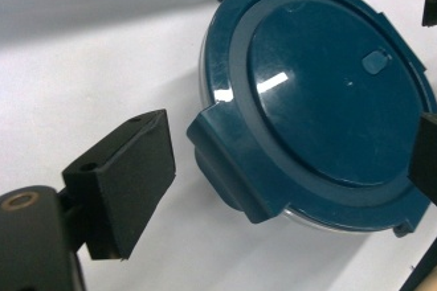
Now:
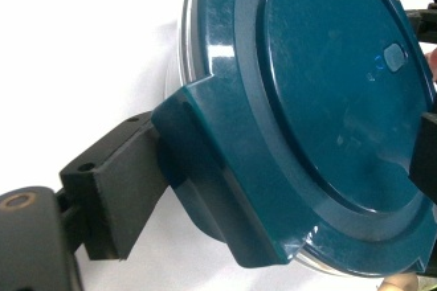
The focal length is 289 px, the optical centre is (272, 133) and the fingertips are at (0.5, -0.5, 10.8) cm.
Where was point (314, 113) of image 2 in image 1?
[296, 116]
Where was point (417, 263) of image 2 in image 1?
[406, 223]
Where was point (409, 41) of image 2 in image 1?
[395, 44]
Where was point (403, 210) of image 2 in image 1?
[389, 184]
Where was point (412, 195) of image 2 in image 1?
[398, 172]
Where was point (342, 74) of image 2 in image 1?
[322, 86]
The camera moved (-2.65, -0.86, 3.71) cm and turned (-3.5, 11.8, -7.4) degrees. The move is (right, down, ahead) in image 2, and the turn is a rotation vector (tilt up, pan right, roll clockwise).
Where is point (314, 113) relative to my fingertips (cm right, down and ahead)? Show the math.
Match in image 1: (296, 116)
Lens distortion: small
Corrected for the turn = (296, 116) rotated by (3.5, -11.8, 7.4) degrees = (240, 97)
Disparity in x = 240 - 314 = -74 px
Pixels from centre = 240 - 272 = -32 px
Depth = (focal length × move right - pixels from centre × move ahead) / disparity = (289 × (-2.65) - (-32) × 3.71) / (-74) = (-765.85 - (-118.72)) / (-74) = -647.13 / (-74) = 8.7 cm
Right of the camera = (x - centre x) × depth / focal length = (314 - 272) × 8.7 / 289 = 1.3 cm
Down from the camera = (y - centre y) × depth / focal length = (113 - 133) × 8.7 / 289 = -0.6 cm
Offset = (right, down, depth) - fingertips = (1.3, -0.6, 8.7) - (0.5, -0.5, 10.8) = (0.8, -0.1, -2.1) cm
Between the fingers? yes
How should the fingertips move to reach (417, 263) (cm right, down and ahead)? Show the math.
Match in image 1: (406, 223)
Lens distortion: small
Corrected for the turn = (406, 223) rotated by (3.5, -11.8, 7.4) degrees = (327, 210)
Disparity in x = 327 - 417 = -90 px
Pixels from centre = 327 - 272 = 55 px
Depth = (focal length × move right - pixels from centre × move ahead) / disparity = (289 × (-2.65) - 55 × 3.71) / (-90) = (-765.85 - 204.05) / (-90) = -969.9 / (-90) = 10.8 cm
Right of the camera = (x - centre x) × depth / focal length = (417 - 272) × 10.8 / 289 = 5.4 cm
Down from the camera = (y - centre y) × depth / focal length = (263 - 133) × 10.8 / 289 = 4.9 cm
Offset = (right, down, depth) - fingertips = (5.4, 4.9, 10.8) - (0.5, -0.5, 10.8) = (4.9, 5.4, 0.0) cm
Between the fingers? no
